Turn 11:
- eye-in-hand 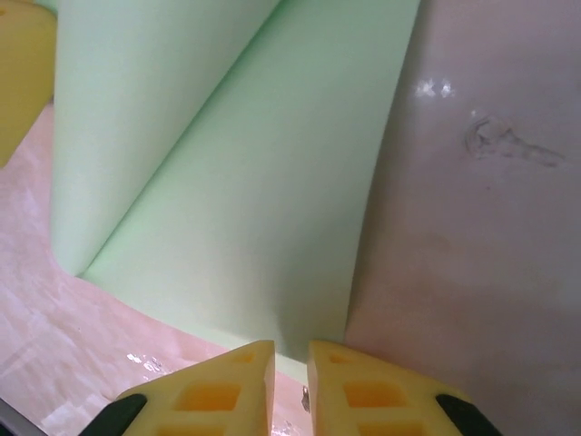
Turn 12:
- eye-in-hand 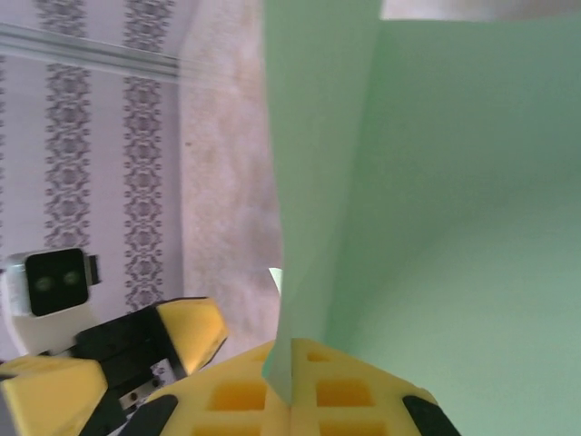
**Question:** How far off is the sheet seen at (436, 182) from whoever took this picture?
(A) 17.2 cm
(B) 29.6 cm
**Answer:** A

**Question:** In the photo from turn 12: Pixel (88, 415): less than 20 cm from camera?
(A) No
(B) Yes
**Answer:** B

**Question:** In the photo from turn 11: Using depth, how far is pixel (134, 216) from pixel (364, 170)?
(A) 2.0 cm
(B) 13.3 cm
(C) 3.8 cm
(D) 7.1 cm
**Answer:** D

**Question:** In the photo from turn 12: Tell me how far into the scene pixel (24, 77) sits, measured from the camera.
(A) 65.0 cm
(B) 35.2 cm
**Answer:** A

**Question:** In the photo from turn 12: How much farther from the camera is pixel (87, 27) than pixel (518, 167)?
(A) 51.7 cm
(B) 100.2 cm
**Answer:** A

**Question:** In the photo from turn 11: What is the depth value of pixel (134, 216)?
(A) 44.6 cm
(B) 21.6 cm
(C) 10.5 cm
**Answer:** C

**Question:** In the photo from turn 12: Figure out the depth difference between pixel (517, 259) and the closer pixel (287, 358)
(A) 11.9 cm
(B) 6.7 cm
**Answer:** B

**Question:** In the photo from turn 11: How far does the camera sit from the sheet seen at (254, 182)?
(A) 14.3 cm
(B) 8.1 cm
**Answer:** B

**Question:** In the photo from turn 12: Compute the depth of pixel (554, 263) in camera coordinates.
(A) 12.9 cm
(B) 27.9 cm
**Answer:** A

